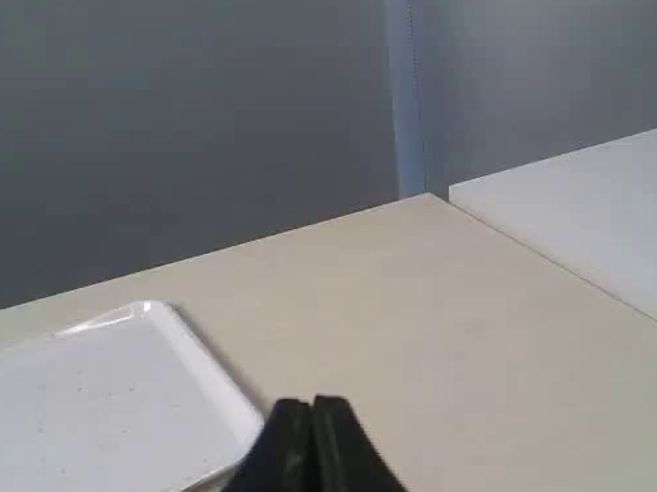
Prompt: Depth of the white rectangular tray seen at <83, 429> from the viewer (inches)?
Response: About 17.9 inches.

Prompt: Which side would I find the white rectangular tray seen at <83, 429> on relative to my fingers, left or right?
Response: Left.

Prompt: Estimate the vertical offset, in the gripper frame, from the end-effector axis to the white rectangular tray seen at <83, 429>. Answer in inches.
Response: Down by 7.5 inches.

